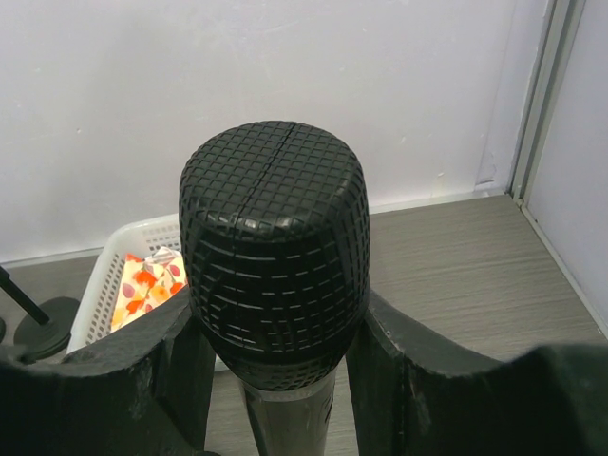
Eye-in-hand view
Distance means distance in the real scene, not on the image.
| point-to-point distance the spot at x=368, y=344–the spot at x=232, y=181 | 0.050 metres. |
| d(the spot at x=126, y=76, the spot at x=225, y=152) | 0.588 metres. |
| the spot at x=126, y=76 z distance from camera | 0.586 metres. |
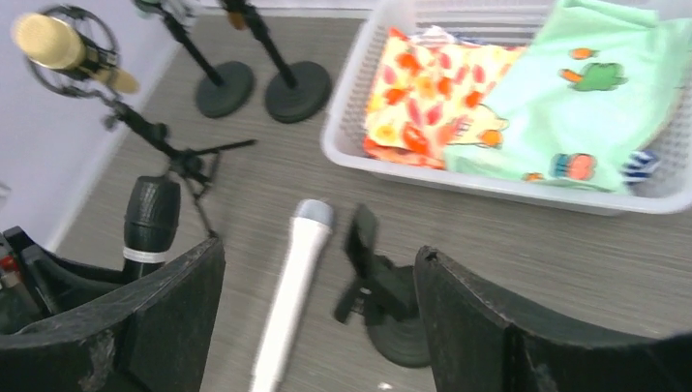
| point-to-point distance the spot at x=569, y=105–the spot at x=467, y=381 | 0.422 metres. |
| d(the spot at x=140, y=294, the spot at x=647, y=224) | 0.494 metres. |
| the spot at x=135, y=189 z distance from camera | 0.348 metres. |
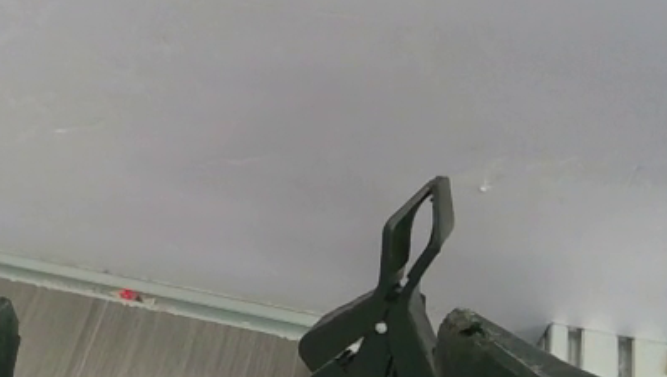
| point-to-point distance the spot at x=20, y=143–the spot at x=243, y=47 | 0.178 metres. |
| d(the spot at x=500, y=185, the spot at x=14, y=166) | 0.295 metres. |
| the spot at x=243, y=47 z distance from camera | 0.330 metres. |
